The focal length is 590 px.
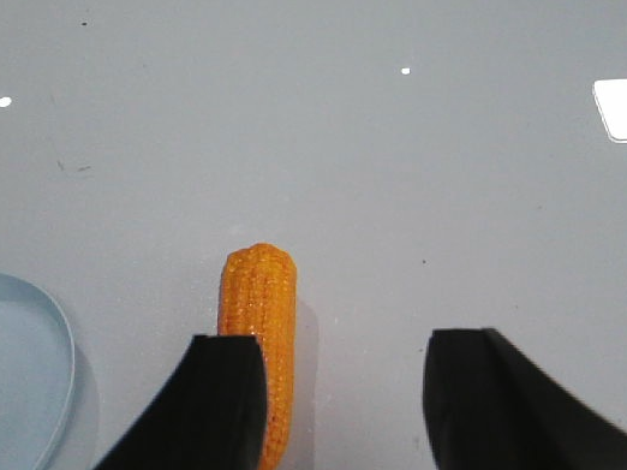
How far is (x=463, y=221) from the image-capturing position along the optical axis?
1.354 ft

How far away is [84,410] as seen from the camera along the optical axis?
35.6 centimetres

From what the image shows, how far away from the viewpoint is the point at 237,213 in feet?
1.438

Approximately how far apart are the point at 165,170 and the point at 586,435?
43.0 centimetres

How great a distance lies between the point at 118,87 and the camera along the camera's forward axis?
0.547 m

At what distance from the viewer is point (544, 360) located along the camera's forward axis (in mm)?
345

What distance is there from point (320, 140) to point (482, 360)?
0.387 m

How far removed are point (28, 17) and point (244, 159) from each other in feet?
1.122

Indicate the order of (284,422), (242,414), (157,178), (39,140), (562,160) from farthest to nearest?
(39,140) > (157,178) > (562,160) > (284,422) > (242,414)

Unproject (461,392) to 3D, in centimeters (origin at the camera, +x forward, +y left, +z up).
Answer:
(9.8, -2.5, -2.6)

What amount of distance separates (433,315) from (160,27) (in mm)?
418

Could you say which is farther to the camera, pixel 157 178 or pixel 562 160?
pixel 157 178

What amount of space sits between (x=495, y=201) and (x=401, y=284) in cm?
9.9

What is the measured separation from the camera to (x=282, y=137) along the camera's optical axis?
19.06 inches

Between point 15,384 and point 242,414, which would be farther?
point 15,384

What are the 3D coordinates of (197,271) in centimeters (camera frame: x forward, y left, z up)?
(41.0, 7.9, -2.5)

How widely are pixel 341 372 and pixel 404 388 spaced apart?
3.8 centimetres

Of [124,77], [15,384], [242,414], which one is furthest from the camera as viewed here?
[124,77]

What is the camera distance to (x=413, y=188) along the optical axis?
437 millimetres

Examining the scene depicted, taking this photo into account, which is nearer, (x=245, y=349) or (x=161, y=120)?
(x=245, y=349)

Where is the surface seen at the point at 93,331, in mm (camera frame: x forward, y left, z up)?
(389, 141, -61)

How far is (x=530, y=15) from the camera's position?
1.830 ft

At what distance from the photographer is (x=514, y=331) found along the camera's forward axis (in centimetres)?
35.8
